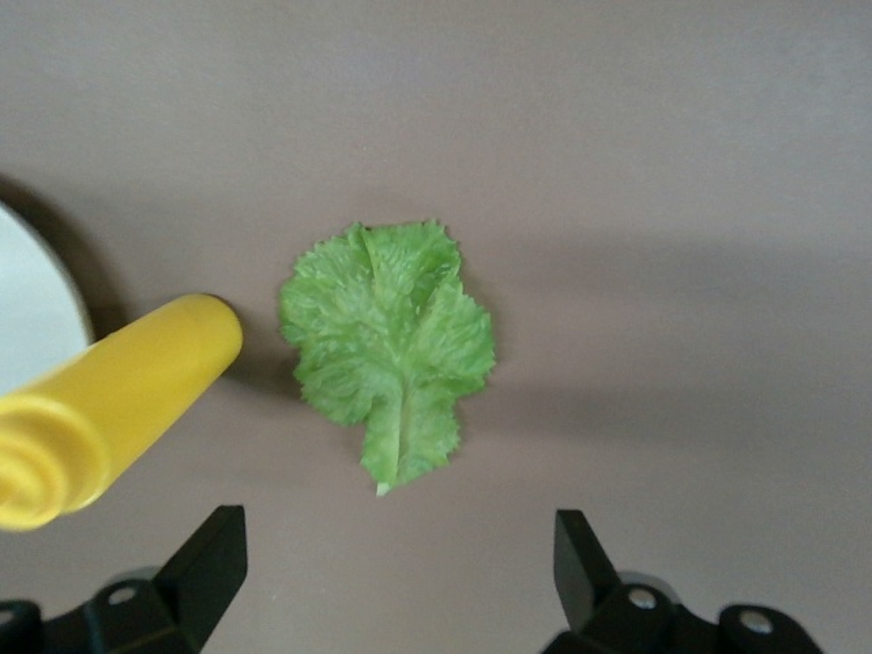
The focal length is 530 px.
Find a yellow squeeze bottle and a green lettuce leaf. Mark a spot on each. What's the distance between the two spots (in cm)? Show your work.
Yellow squeeze bottle: at (83, 421), depth ≈ 17.8 cm
Green lettuce leaf: at (386, 327), depth ≈ 29.0 cm
Difference across the image ≈ 9.8 cm
Depth difference = 29.0 - 17.8 = 11.2 cm
Total distance = √(difference across the image² + depth difference²) = √(9.8² + 11.2²) = 14.9 cm
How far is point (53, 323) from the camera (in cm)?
30.4
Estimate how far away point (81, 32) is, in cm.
26.1
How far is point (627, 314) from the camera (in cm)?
30.1
